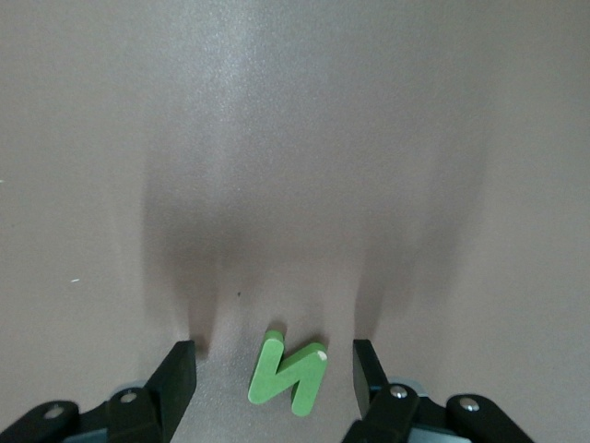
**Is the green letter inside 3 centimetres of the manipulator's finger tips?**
Yep.

